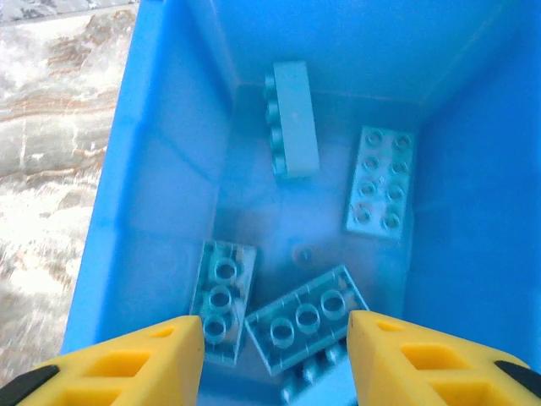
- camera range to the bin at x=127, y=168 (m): 0.111
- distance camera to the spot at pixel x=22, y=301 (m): 0.220
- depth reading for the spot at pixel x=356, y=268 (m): 0.203
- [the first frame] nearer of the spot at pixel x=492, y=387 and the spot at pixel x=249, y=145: spot at pixel x=492, y=387
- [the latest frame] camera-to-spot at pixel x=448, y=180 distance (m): 0.167
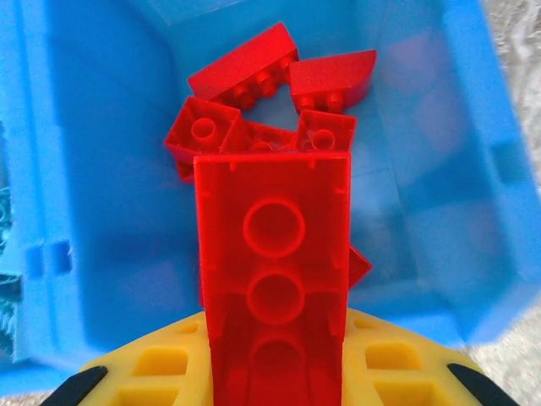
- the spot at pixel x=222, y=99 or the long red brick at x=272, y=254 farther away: spot at pixel x=222, y=99
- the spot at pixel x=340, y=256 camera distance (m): 0.068
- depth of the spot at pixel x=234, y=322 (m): 0.071
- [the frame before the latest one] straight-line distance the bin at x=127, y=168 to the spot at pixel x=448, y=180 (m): 0.149
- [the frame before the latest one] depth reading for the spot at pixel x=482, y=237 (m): 0.131
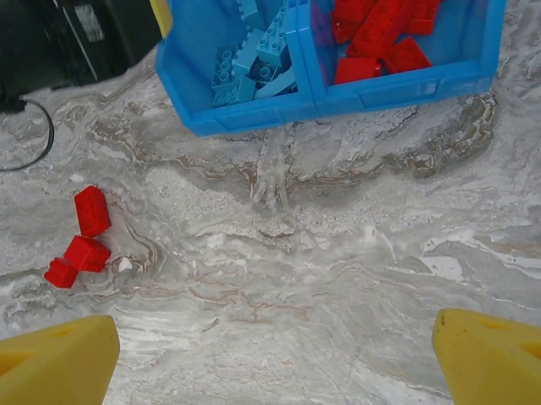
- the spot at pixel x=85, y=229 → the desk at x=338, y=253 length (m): 0.327
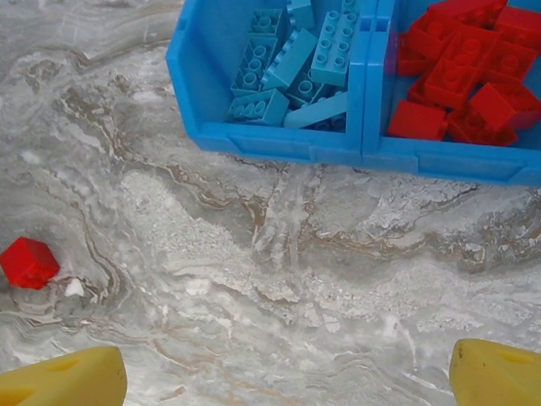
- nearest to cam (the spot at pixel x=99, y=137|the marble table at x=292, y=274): marble table at x=292, y=274
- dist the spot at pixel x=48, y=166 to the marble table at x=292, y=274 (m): 0.313
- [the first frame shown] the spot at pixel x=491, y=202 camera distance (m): 0.127
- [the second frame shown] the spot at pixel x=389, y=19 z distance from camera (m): 0.148
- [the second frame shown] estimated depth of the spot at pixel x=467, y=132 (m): 0.097
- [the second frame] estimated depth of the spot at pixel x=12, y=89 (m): 0.121
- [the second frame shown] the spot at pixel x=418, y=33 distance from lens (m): 0.120
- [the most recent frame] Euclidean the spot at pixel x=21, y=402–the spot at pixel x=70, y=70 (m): 0.508
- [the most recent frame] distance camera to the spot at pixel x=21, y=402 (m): 0.067
